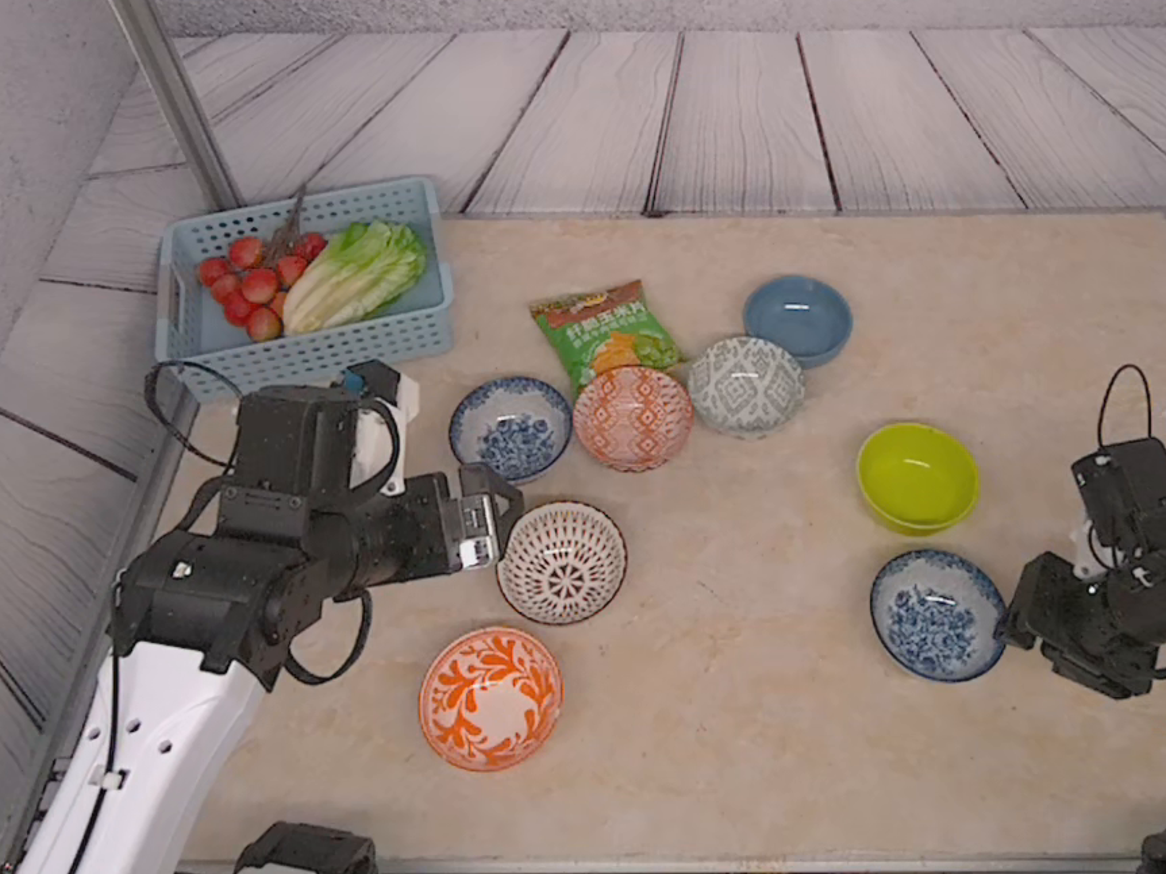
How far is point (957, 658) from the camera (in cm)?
87.5
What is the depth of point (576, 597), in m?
0.91
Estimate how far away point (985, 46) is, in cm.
109.3
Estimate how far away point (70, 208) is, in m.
0.94
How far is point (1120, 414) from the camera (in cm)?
105.6
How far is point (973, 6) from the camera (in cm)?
105.8
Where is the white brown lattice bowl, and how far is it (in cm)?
(562, 565), 93.0 cm
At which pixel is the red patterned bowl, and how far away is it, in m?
(628, 416), 1.037 m
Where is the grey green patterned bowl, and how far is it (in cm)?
(746, 385), 106.3 cm
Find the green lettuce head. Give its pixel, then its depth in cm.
(366, 266), 110.6 cm
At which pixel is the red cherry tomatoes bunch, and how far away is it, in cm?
(250, 283), 111.7 cm
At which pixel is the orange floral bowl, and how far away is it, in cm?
(489, 699), 85.4 cm
